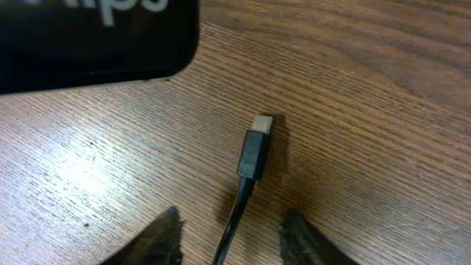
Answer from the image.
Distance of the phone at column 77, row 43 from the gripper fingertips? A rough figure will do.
Roughly 8 centimeters.
